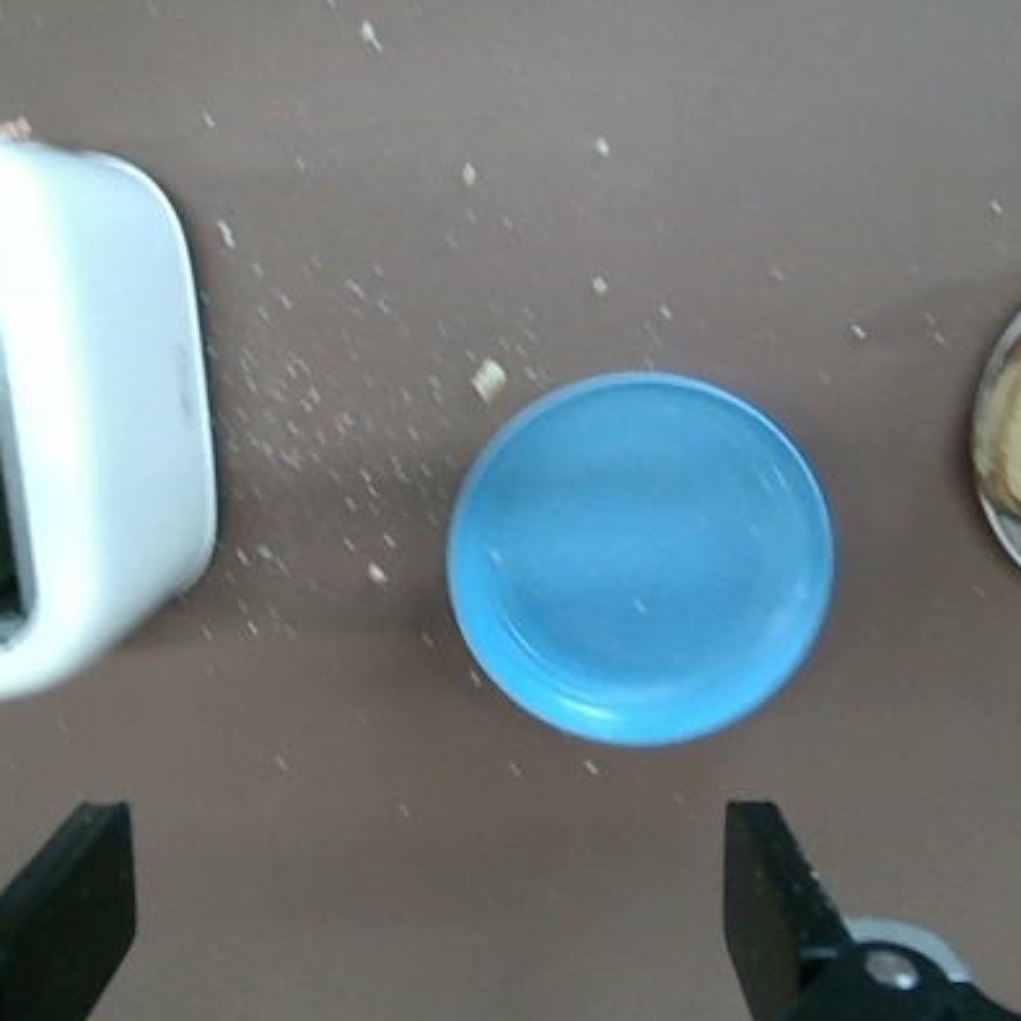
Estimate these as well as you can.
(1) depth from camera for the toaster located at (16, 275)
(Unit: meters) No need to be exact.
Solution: 0.36 meters
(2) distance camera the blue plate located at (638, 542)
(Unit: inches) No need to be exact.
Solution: 21 inches
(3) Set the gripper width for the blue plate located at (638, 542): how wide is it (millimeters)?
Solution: 199 millimeters
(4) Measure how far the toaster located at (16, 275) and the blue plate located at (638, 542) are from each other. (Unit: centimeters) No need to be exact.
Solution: 32 centimeters
